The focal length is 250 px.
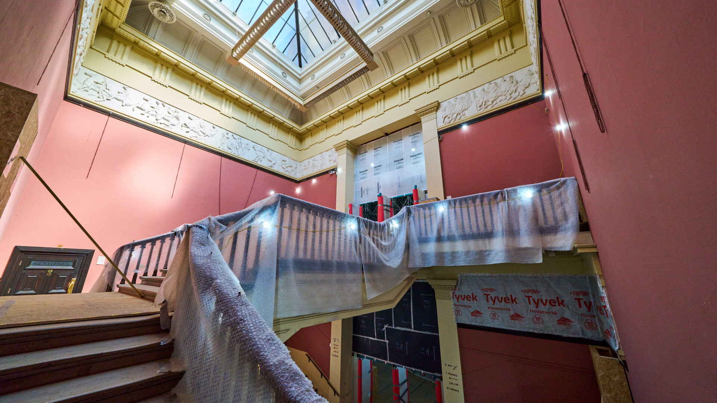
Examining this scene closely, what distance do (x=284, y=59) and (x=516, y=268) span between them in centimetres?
683

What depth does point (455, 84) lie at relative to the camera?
500cm

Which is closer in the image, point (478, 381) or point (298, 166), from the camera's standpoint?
point (478, 381)

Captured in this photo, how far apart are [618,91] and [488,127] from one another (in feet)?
11.3

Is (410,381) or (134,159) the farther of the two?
(410,381)

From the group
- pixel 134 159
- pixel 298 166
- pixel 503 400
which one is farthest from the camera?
pixel 298 166

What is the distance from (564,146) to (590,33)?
207 cm

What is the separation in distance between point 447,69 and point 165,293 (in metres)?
5.82

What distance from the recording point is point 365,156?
20.9ft

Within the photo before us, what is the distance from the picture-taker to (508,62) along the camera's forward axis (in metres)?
4.43

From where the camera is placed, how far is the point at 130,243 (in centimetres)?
383

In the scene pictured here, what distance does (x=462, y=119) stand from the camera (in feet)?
15.4

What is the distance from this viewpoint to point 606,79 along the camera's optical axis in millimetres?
1297

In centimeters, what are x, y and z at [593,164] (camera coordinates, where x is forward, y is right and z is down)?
(183, 172, -27)

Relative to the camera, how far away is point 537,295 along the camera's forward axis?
3.41 metres

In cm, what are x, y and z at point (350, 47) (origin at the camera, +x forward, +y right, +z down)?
(593, -20, -367)

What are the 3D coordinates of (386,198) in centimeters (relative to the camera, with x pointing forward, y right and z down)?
(561, 64, -7)

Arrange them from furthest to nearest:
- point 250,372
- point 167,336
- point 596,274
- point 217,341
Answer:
1. point 596,274
2. point 167,336
3. point 217,341
4. point 250,372

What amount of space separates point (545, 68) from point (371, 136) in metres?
3.67

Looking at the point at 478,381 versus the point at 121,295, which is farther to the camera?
the point at 478,381

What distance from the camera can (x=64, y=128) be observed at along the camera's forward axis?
3.82 m

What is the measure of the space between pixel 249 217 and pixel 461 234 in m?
2.42

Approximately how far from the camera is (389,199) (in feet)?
18.3
